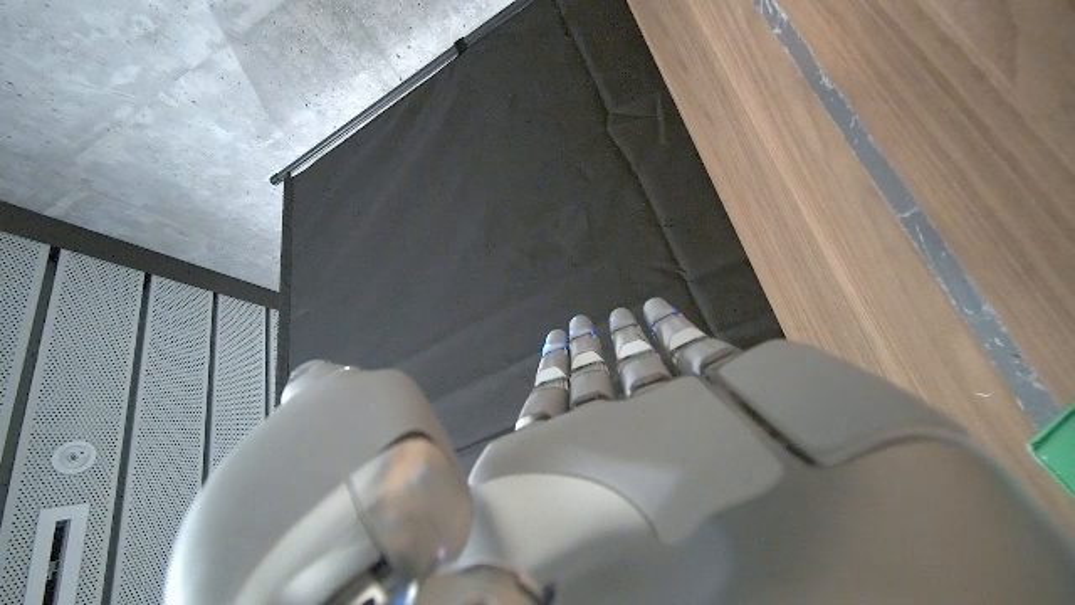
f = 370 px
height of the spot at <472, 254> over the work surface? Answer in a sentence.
Its height is 376 mm.
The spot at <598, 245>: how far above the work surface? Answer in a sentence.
It's 171 mm up.
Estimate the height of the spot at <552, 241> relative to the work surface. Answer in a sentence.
Its height is 237 mm.
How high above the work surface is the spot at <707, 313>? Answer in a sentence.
Its height is 69 mm.
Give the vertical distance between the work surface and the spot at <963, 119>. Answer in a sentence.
Its height is 0 mm.
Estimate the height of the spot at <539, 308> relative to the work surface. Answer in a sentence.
Its height is 281 mm.
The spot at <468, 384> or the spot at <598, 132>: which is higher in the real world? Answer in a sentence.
The spot at <468, 384> is higher.
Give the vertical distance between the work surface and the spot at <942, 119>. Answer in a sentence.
It's 0 mm up.
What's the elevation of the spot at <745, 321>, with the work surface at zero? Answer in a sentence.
It's 34 mm up.
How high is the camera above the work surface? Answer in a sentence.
The camera is at 162 mm.
